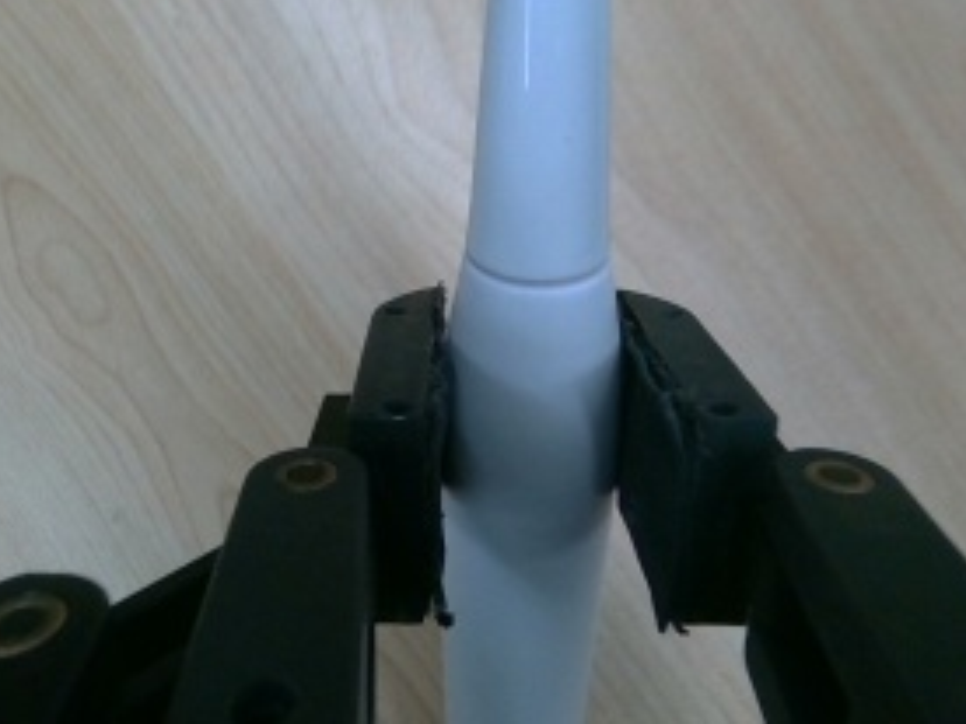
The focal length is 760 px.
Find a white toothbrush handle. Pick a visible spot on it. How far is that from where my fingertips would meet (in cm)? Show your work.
Where the fingertips would meet: at (521, 348), depth ≈ 11.2 cm
White toothbrush handle: at (526, 393), depth ≈ 8.5 cm
Ahead = object depth - fingertip depth = 8.5 - 11.2 = -2.7 cm
Right of the fingertips ≈ -0.1 cm
Down from the fingertips ≈ 0.3 cm
Straight-line distance = sqrt(ahead^2 + right^2 + down^2) = sqrt((-2.7)^2 + (-0.1)^2 + 0.3^2) = 2.7 cm
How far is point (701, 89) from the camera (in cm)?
19.8
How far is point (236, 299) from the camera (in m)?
0.19
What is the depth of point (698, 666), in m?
0.19
